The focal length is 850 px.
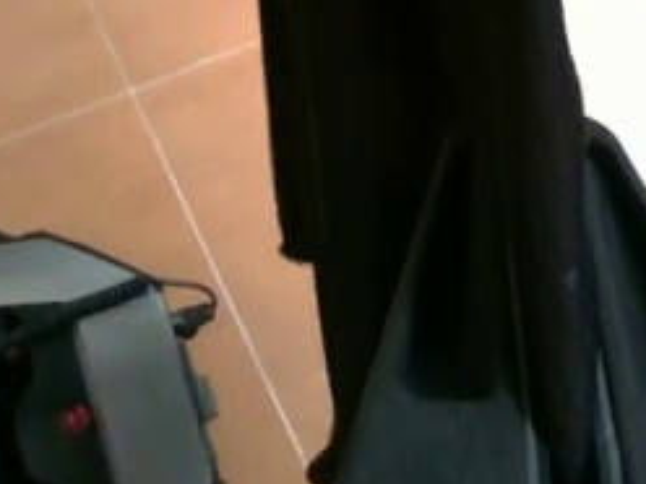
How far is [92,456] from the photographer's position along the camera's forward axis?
38.09 inches

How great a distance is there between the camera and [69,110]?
1298 millimetres

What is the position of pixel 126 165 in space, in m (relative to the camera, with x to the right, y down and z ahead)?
(-0.277, -0.114, 1.274)

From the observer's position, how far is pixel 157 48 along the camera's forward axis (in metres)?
1.327

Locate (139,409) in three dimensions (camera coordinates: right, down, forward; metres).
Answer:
(-0.192, 0.180, 0.973)

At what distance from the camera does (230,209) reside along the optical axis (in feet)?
4.120

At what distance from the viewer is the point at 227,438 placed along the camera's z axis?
1171 millimetres

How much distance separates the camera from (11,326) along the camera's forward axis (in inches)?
39.60

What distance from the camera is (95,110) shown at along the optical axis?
1.298 metres

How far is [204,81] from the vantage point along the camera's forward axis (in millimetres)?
1309

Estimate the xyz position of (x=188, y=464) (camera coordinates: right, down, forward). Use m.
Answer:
(-0.137, 0.237, 0.958)

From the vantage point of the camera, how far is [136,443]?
0.963 m
